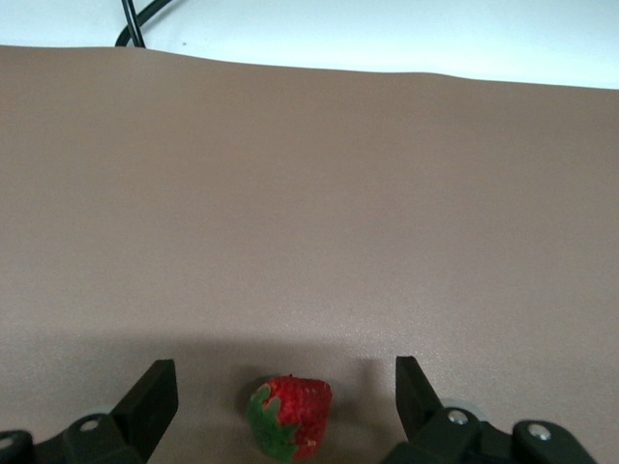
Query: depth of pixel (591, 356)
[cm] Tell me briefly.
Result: It's about 17.4cm away.
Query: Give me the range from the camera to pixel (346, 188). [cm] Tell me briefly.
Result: Its depth is about 20.1cm.
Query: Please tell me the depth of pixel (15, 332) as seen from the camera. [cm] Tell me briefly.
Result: Looks like 17.2cm.
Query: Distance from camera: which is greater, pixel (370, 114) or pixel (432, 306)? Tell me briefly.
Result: My answer is pixel (370, 114).
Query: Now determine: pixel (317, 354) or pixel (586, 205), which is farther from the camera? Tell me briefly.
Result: That's pixel (586, 205).
